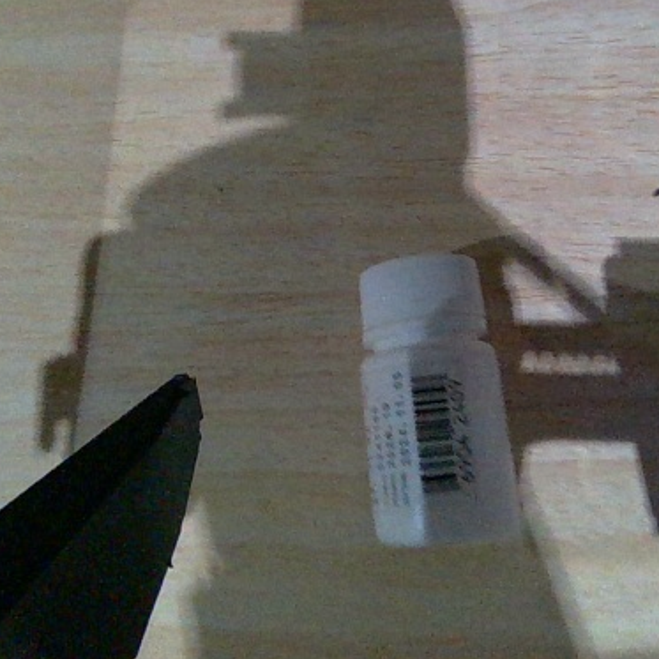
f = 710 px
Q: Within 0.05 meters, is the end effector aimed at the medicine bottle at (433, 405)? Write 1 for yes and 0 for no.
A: 1
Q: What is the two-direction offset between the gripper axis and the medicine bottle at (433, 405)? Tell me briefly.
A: Move 0.006 meters to the left and 0.022 meters down.
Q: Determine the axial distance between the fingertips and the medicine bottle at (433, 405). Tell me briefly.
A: The medicine bottle at (433, 405) is 0.024 meters ahead.
